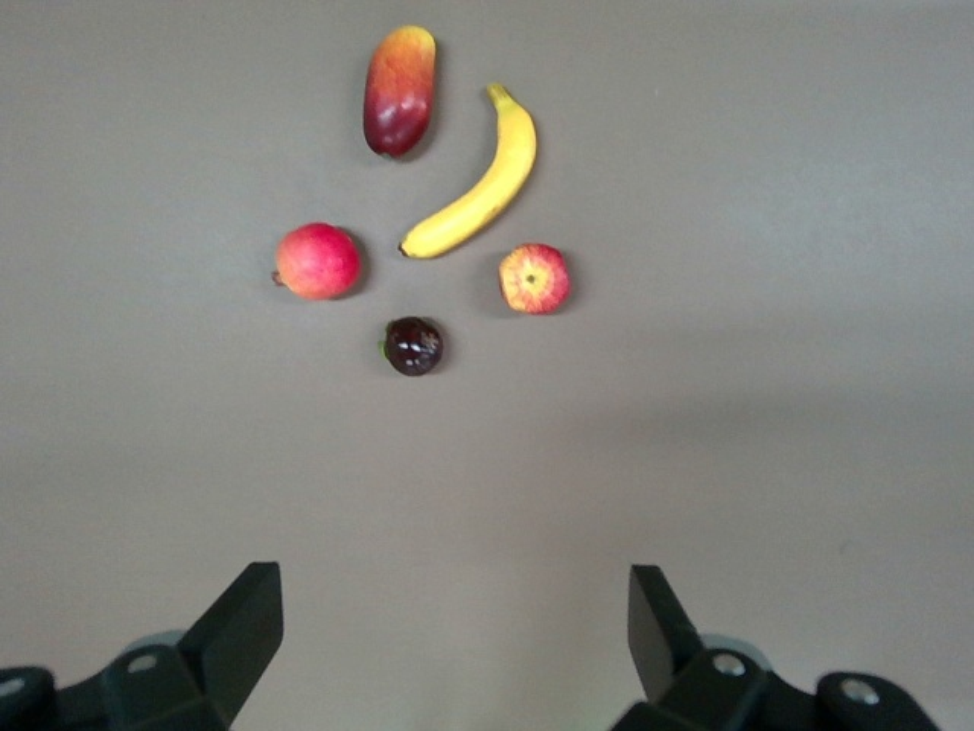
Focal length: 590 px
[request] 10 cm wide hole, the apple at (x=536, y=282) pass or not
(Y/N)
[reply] Y
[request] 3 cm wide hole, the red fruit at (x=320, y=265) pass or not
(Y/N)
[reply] N
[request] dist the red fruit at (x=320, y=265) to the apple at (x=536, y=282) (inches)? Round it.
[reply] 8 in
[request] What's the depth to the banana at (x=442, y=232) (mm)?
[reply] 578 mm
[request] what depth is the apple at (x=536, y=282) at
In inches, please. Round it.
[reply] 22 in
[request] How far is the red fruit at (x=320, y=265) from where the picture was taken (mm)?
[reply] 558 mm
